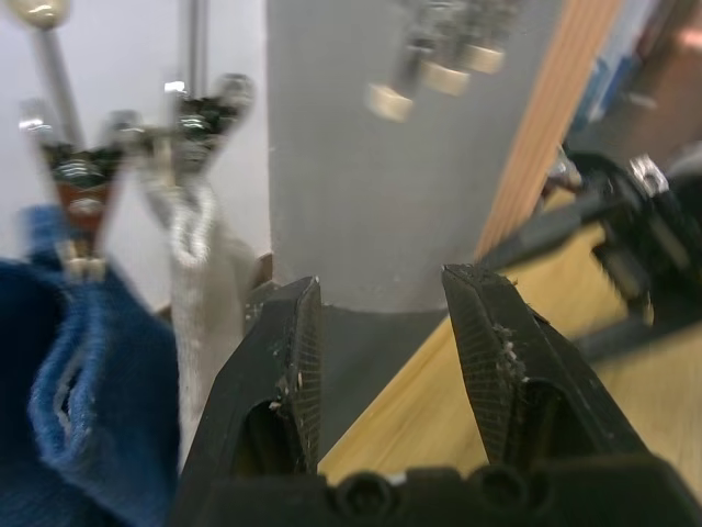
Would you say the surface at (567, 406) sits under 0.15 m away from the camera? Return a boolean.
True
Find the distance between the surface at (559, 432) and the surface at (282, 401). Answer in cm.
Approx. 4.2 cm.
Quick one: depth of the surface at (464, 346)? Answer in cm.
Approx. 8.9 cm.
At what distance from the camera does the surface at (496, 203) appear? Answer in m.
Approx. 0.478 m.
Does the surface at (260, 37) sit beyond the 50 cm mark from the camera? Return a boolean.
True
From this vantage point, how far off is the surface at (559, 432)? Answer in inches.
Approx. 2.5 in.
